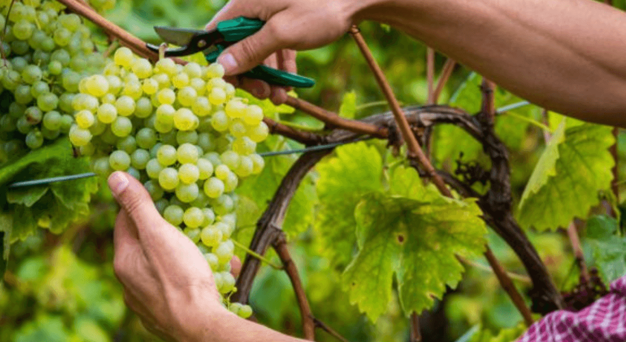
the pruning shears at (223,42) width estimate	5 cm
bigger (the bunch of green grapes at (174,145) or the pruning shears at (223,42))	the bunch of green grapes
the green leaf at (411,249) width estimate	15 cm
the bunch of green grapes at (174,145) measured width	15 cm
